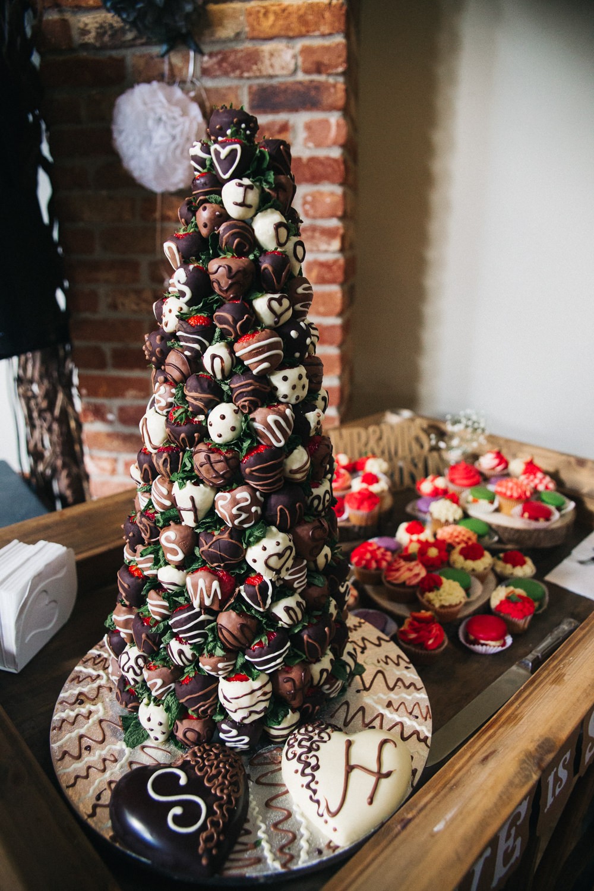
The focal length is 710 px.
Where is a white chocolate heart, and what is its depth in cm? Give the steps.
Location: (346, 778)
Endpoints: (283, 762), (406, 793)
Apparent size = sqrt((406 - 283)**2 + (793 - 762)**2) = 127 px
Actual size ~ 11.2 cm
Distance = focal length * actual size / apparent size = 710 * 11.2 / 127 = 62.6 cm
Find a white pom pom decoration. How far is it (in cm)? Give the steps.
Location: (157, 135)
Endpoints: (149, 84), (165, 190)
Apparent size = sqrt((165 - 149)**2 + (190 - 84)**2) = 107 px
Actual size ~ 19.5 cm
Distance = focal length * actual size / apparent size = 710 * 19.5 / 107 = 129.4 cm
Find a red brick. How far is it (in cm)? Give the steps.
Location: (296, 96)
Endpoints: (249, 98), (344, 94)
Apparent size = sqrt((344 - 249)**2 + (98 - 94)**2) = 95 px
Actual size ~ 17.5 cm
Distance = focal length * actual size / apparent size = 710 * 17.5 / 95 = 130.8 cm
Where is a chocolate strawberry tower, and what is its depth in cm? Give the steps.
Location: (230, 476)
Endpoints: (226, 739), (243, 110)
Apparent size = sqrt((243 - 226)**2 + (739 - 110)**2) = 629 px
Actual size ~ 56.5 cm
Distance = focal length * actual size / apparent size = 710 * 56.5 / 629 = 63.8 cm
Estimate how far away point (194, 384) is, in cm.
62.1
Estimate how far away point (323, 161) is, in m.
1.343
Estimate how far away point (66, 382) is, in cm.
155.6
